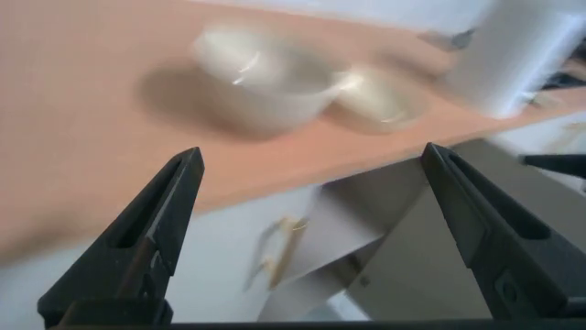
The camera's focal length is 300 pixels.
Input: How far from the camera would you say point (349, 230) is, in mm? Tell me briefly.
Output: The distance between the lens and point (349, 230) is 760 millimetres.
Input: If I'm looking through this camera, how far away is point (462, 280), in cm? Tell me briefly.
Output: In camera coordinates, point (462, 280) has a depth of 66 centimetres.
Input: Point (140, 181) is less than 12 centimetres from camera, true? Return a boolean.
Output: false
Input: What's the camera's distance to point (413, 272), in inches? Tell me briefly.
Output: The range from the camera to point (413, 272) is 29 inches.
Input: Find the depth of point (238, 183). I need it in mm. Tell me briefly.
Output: Point (238, 183) has a depth from the camera of 248 millimetres.
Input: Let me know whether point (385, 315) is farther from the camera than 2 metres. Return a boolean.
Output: false
